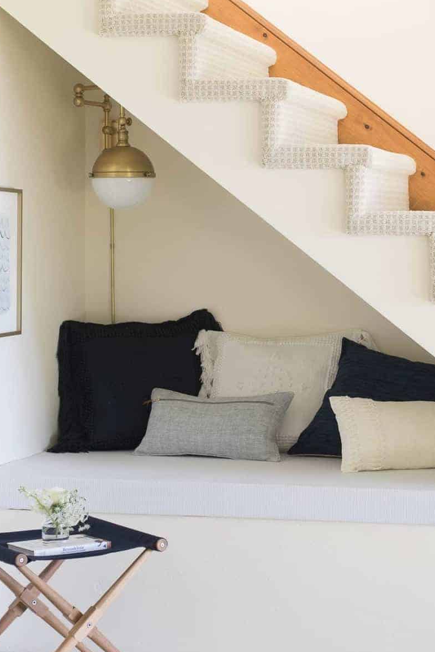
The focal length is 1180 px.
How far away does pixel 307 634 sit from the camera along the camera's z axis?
3830 mm

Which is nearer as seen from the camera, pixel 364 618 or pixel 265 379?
pixel 364 618

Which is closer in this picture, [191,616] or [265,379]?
[191,616]

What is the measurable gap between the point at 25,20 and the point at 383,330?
186 cm

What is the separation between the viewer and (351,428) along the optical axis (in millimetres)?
4121

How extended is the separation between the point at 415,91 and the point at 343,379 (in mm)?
1171

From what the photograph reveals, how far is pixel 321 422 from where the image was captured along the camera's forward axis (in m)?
4.39

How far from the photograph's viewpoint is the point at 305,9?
471 cm

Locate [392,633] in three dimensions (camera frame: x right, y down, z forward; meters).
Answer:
(0.57, 1.00, 3.78)

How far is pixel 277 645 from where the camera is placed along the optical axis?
12.6 ft

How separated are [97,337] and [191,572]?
1194mm

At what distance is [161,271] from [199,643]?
1677mm

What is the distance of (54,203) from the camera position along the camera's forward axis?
4676 millimetres

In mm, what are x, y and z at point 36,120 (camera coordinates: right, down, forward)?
(-676, -768, 4468)

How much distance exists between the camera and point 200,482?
3861mm

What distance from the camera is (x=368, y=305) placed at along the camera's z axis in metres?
4.82

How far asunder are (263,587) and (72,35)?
1.91 metres

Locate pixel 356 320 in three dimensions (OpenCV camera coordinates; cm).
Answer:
(57, -2, 480)

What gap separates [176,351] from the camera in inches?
187

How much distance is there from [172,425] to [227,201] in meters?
1.02
